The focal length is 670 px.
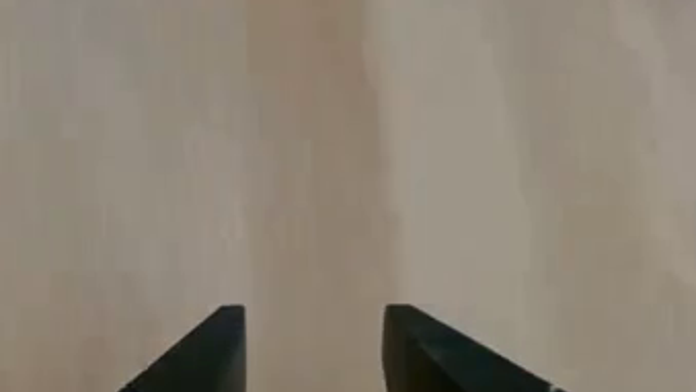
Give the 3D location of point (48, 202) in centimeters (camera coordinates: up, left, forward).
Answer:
(-0.2, 8.8, 18.5)

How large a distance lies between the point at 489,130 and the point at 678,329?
0.093 m

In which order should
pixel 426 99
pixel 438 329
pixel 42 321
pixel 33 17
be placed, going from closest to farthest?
1. pixel 438 329
2. pixel 42 321
3. pixel 33 17
4. pixel 426 99

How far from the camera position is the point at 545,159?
9.59 inches

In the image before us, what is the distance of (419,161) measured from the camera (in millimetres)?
228

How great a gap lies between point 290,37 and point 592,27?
0.117 meters

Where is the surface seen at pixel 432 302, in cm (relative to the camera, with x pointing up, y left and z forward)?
(-3.4, -2.6, 21.6)

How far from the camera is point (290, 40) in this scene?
22.4cm

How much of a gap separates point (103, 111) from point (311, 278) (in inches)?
3.24

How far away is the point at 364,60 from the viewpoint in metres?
0.231

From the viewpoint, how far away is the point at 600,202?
0.246 meters

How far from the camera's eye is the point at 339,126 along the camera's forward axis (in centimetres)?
22.2

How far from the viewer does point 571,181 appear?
24.5 centimetres

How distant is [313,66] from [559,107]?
9.1cm

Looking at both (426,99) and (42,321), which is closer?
(42,321)

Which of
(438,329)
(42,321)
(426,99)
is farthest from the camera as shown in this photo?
(426,99)

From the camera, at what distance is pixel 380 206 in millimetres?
219

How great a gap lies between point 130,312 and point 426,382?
4.83 inches

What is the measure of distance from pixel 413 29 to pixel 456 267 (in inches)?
3.32

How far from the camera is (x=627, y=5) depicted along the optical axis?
10.74 inches

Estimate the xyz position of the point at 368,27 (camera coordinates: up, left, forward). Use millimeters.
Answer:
(58, -6, 235)

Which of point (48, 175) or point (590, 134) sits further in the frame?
point (590, 134)
